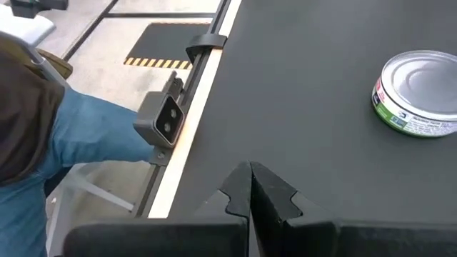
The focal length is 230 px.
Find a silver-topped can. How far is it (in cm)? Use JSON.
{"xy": [415, 90], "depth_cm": 20.3}
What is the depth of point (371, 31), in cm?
30.3
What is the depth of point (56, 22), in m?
2.143
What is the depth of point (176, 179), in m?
0.241
